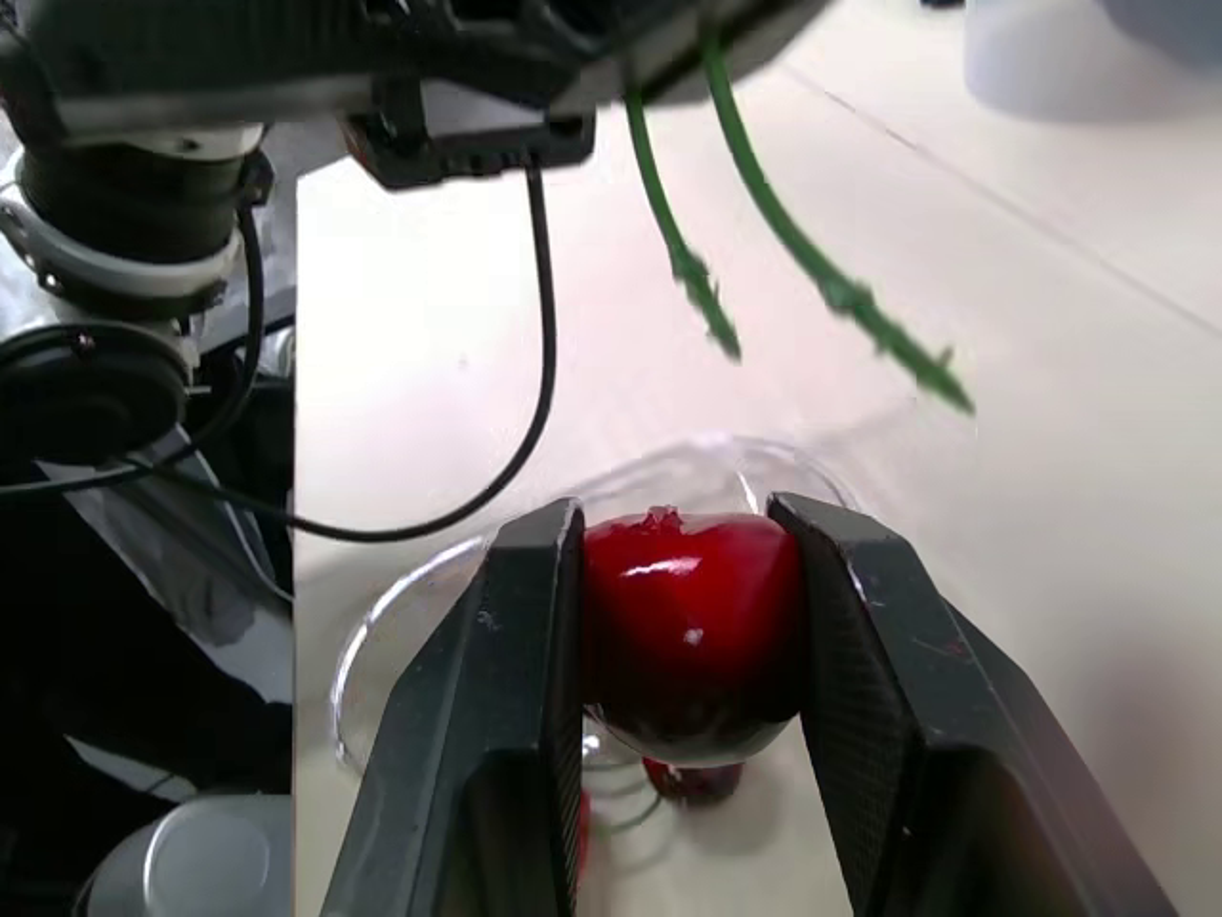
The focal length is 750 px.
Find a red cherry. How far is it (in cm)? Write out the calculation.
Position in the image: (694, 644)
Edge pixels: (694, 516), (694, 765)
Apparent size = 765 - 516 = 249 px
Physical size ≈ 2.8 cm
Depth = focal length · physical size / apparent size = 750 · 2.8 / 249 = 8.4 cm
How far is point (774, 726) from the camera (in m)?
0.08
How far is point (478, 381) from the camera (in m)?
0.39
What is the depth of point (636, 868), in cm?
21.9
